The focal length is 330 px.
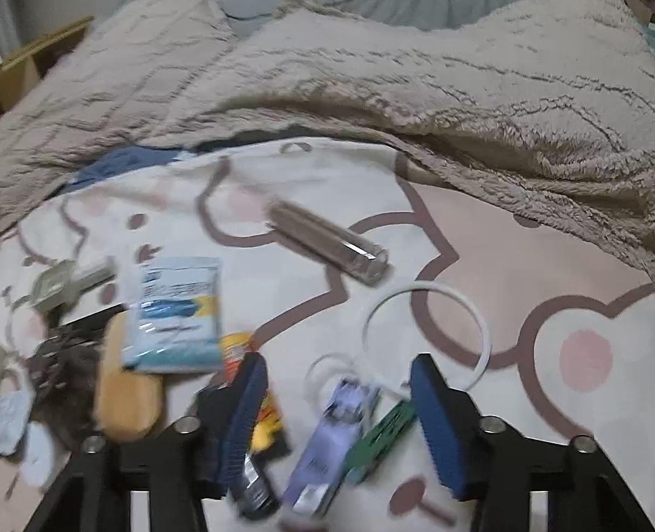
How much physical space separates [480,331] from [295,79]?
290 mm

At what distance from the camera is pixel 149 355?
7.01 inches

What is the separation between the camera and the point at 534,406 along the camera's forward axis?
14.6cm

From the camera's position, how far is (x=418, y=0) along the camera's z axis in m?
0.478

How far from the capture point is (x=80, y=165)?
42.8 centimetres

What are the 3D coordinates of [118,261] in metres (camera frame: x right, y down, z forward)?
(-0.196, -0.005, 0.269)

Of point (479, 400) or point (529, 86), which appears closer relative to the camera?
point (479, 400)

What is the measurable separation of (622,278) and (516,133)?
0.144 metres

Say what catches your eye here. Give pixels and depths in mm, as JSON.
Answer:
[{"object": "lilac packet", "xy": [337, 439], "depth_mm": 149}]

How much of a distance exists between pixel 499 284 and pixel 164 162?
14.78 inches

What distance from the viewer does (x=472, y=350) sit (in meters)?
0.178

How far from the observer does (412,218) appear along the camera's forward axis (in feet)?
0.823

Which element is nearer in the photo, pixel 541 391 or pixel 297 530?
pixel 297 530

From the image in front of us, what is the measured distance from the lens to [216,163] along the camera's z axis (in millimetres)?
302

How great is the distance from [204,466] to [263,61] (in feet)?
1.415

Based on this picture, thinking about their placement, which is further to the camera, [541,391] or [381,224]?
[381,224]

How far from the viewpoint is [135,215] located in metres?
0.304

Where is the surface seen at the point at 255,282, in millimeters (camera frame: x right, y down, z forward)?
(-51, 12, 233)
